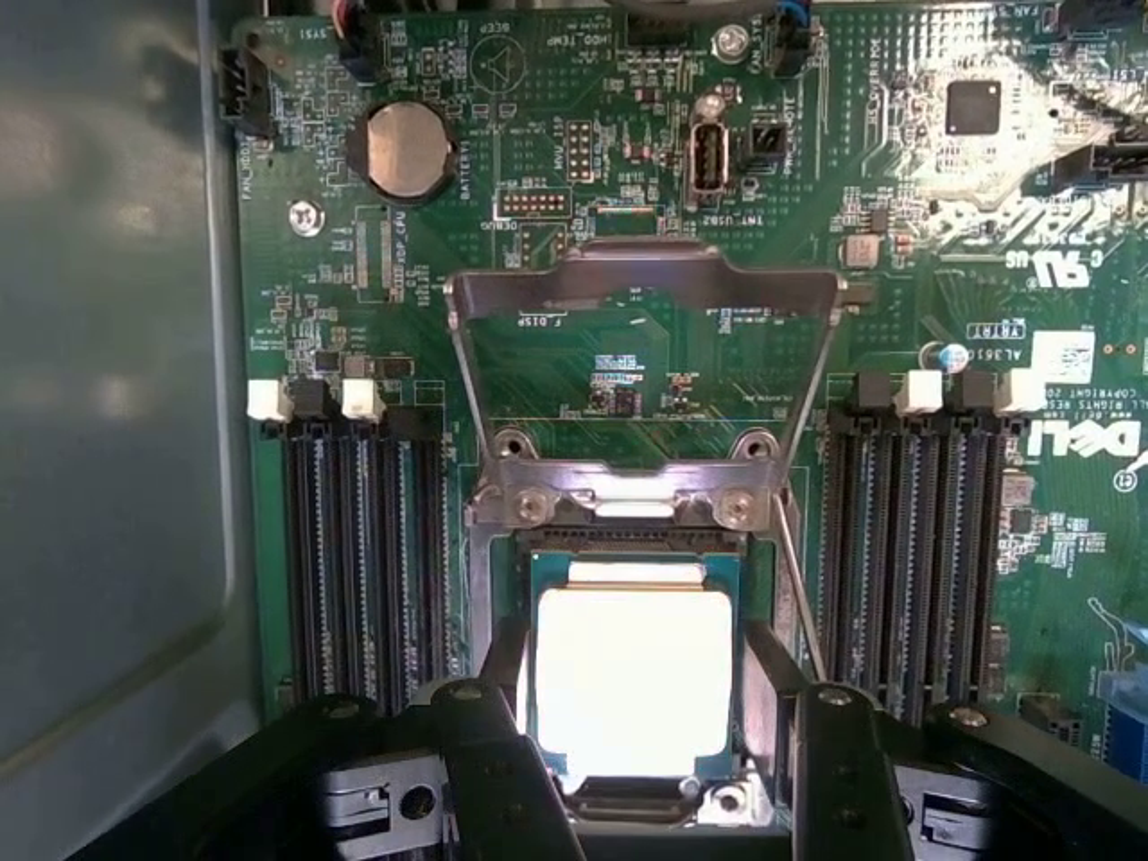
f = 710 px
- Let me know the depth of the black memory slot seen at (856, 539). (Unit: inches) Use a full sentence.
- The distance between the lens and the black memory slot seen at (856, 539) is 6.2 in.
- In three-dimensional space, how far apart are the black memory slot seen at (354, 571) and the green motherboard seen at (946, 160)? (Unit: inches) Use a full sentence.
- Measured in 3D, the distance from the black memory slot seen at (354, 571) to the green motherboard seen at (946, 160) is 6.3 in.
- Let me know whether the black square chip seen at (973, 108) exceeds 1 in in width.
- no
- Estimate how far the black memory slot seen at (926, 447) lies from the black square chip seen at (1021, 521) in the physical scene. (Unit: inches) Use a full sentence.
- The black square chip seen at (1021, 521) and the black memory slot seen at (926, 447) are 1.2 in apart.
